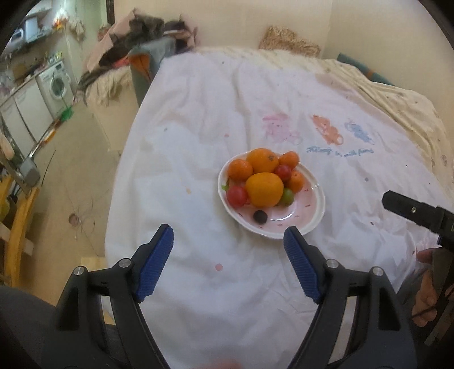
In the picture, is the pink-spotted white plate at <309, 218> further left or further right than the red tomato at <236, 195>? -> right
Is the red tomato at <236, 195> under 1.9 centimeters across? -> no
The location of the green tomato at <287, 196>: how do I move the large orange at <264, 190> there, using the camera's left/right, up/down and forward/back? I need it in cm. Roughly is fine. Count right and up and forward as positive. -> 5, -1, 3
